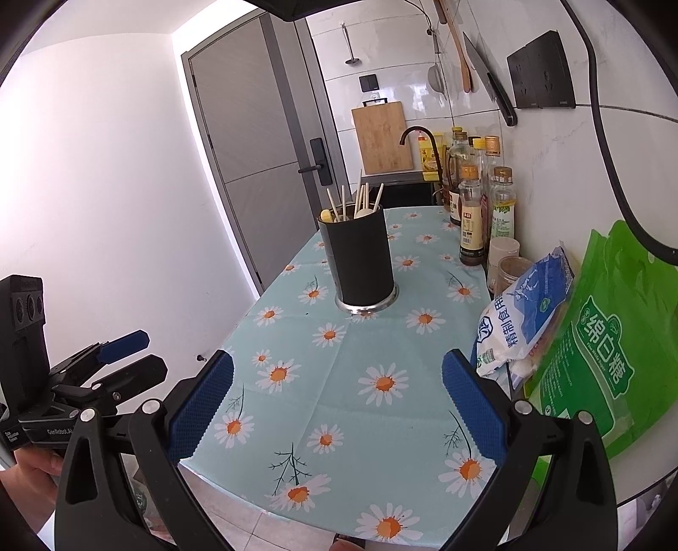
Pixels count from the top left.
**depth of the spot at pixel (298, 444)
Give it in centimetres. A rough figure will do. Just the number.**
26

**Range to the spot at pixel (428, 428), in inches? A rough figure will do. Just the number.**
10

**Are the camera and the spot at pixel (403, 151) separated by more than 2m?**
Nope

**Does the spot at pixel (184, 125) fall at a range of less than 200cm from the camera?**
Yep

